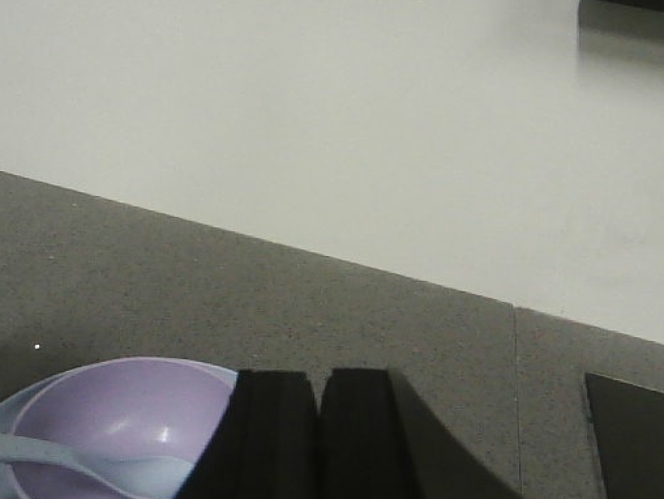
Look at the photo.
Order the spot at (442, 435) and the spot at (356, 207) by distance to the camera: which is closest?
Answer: The spot at (442, 435) is closest.
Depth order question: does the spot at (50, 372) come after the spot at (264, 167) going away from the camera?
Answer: no
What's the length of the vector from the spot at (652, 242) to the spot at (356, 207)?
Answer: It comes to 11.5 inches.
